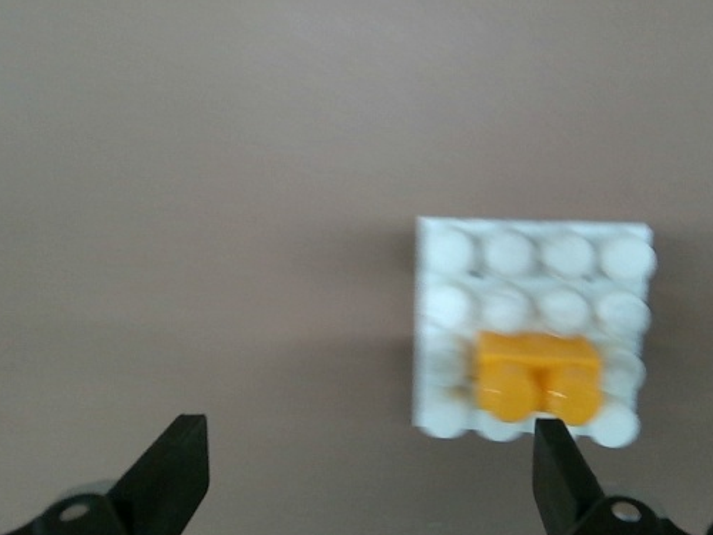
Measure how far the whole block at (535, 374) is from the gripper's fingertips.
roughly 0.139 meters
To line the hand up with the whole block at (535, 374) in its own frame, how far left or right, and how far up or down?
0.075 meters right, then 0.026 meters down
